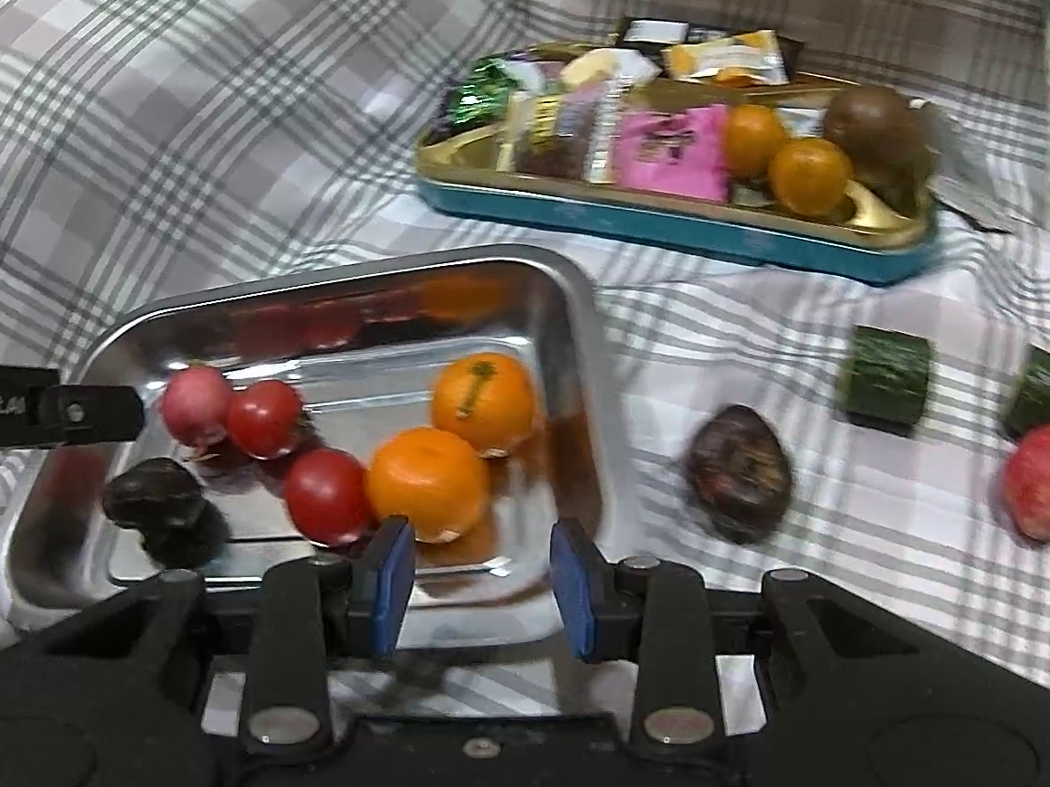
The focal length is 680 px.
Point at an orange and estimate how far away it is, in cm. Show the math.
Pixel: (425, 478)
Edges: (375, 452), (484, 515)
Apparent size = √((484 - 375)² + (515 - 452)²) = 126 px
Real size ≈ 4.2 cm
Depth = focal length · real size / apparent size = 680 · 4.2 / 126 = 22.7 cm
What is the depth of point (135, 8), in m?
0.325
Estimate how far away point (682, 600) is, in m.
0.083
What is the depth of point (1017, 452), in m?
0.186
